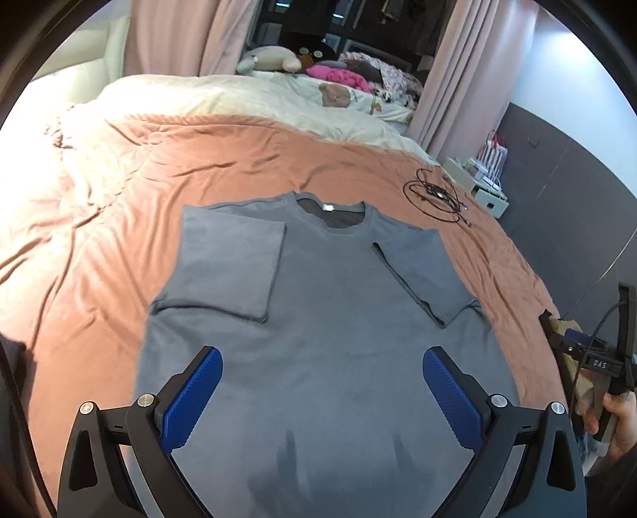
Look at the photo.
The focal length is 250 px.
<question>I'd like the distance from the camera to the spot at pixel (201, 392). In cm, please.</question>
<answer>About 8.3cm.</answer>
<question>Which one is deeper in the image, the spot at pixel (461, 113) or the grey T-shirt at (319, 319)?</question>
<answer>The spot at pixel (461, 113).</answer>
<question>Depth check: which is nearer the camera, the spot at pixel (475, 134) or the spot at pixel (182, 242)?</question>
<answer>The spot at pixel (182, 242).</answer>
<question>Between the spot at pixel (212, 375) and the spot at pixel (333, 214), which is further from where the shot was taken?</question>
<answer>The spot at pixel (333, 214).</answer>
